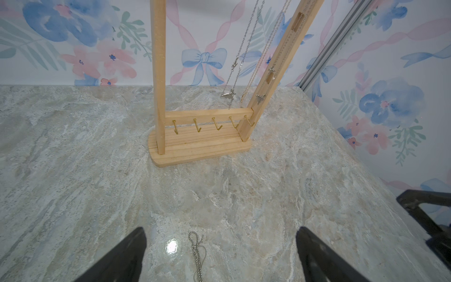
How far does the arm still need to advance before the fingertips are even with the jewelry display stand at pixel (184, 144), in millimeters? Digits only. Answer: 255
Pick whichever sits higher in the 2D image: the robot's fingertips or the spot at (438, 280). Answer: The robot's fingertips.
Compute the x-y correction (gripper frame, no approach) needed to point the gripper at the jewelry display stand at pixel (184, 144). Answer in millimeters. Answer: left 87 / down 75
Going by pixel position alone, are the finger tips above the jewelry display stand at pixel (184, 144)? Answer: No.
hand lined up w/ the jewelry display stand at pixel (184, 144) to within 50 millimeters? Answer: No.
